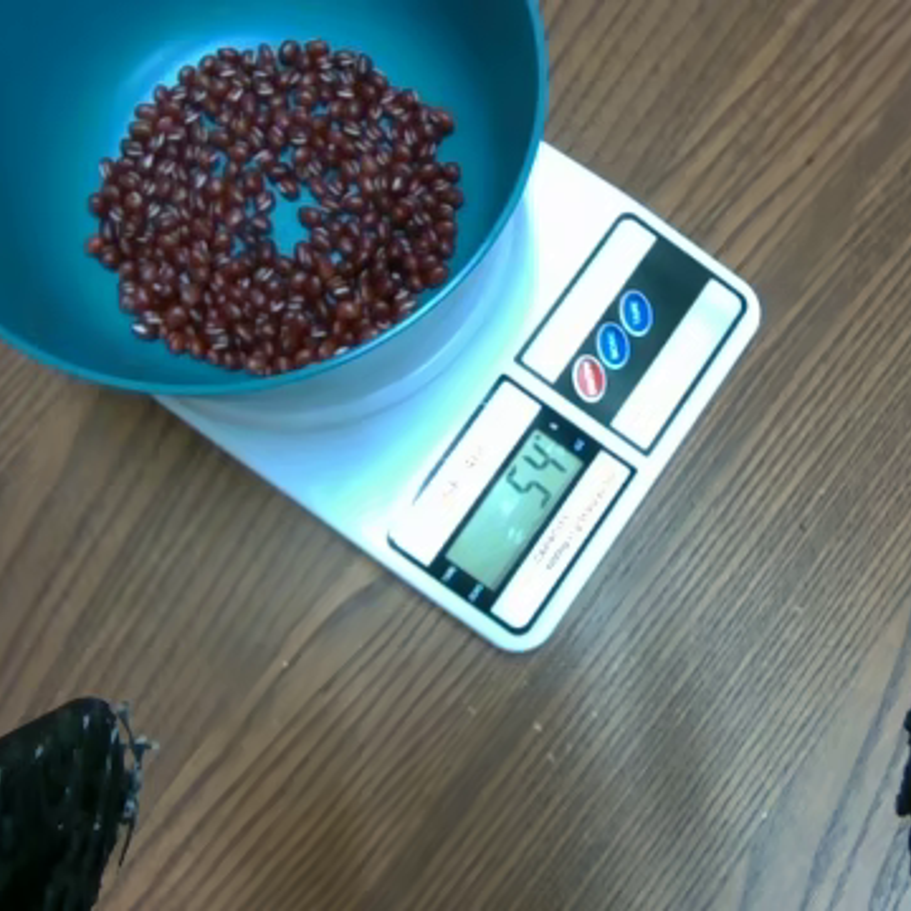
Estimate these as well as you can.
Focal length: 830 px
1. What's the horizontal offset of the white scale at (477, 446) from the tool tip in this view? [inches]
left: 0.6 in
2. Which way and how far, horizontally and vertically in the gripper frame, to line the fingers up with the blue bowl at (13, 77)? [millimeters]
left: 148 mm, up: 68 mm
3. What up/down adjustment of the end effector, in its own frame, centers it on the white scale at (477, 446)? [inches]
down: 1.7 in
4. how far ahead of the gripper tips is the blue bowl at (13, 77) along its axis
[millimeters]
around 189 mm
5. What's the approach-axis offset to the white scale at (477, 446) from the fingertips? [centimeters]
around 17.4 cm
